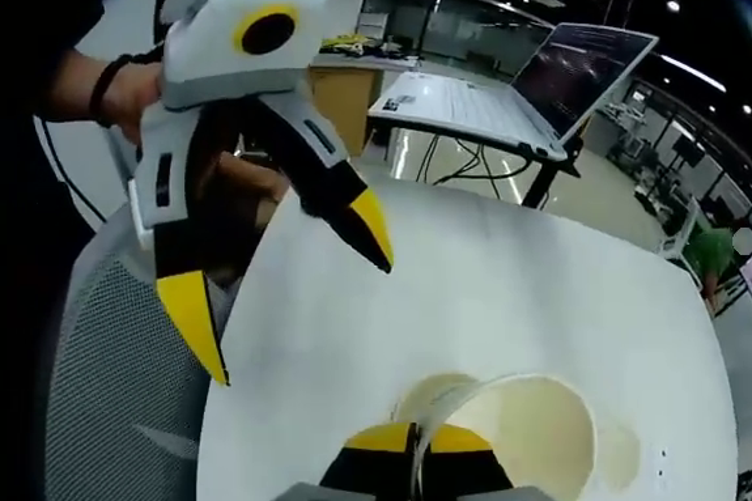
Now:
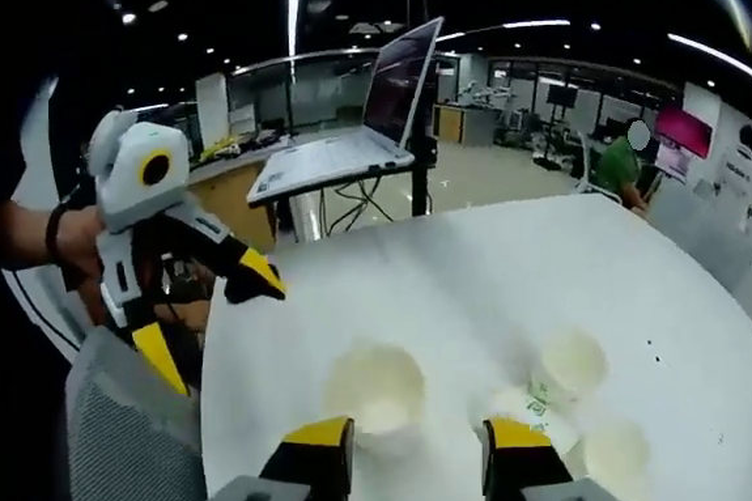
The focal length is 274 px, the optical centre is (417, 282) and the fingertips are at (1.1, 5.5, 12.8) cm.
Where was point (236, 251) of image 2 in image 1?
[348, 187]
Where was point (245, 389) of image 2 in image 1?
[286, 318]
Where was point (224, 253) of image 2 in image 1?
[328, 181]
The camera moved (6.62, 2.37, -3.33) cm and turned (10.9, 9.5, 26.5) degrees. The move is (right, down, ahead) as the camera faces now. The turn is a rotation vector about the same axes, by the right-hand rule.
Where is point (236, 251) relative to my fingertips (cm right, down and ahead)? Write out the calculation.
Match in image 1: (348, 187)
Lens distortion: too large to triangulate
Estimated depth ≈ 18.3 cm
Right of the camera ≈ -14.4 cm
Down from the camera ≈ -2.4 cm
Offset = (right, down, depth) − fingertips = (-14.4, -2.4, 18.3) − (1.1, 5.5, 12.8) = (-15.5, -7.9, 5.5) cm
Between the fingers? no
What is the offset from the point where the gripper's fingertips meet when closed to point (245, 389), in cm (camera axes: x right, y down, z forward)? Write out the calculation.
Match in image 1: (286, 318)
Lens distortion: too large to triangulate
Estimated depth ≈ 25.9 cm
Right of the camera ≈ -20.3 cm
Down from the camera ≈ 12.7 cm
Offset = (right, down, depth) − fingertips = (-20.3, 12.7, 25.9) − (1.1, 5.5, 12.8) = (-21.4, 7.2, 13.1) cm
Between the fingers? no
